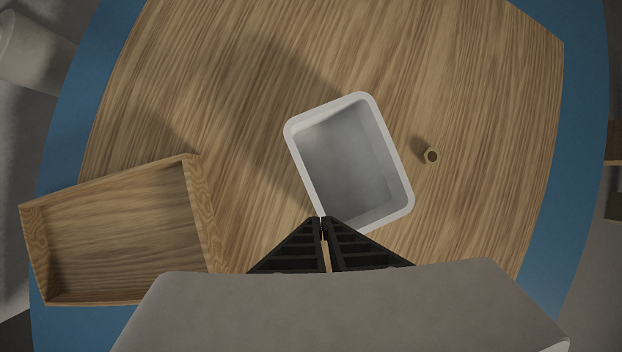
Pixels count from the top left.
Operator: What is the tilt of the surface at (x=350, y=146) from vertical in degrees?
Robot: approximately 90°
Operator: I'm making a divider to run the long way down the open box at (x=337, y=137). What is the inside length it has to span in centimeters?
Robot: approximately 7.2 cm
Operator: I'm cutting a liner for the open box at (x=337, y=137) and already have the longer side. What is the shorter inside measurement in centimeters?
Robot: approximately 5.0 cm
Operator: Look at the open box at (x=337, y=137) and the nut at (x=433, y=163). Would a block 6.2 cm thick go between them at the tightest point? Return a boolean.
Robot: false
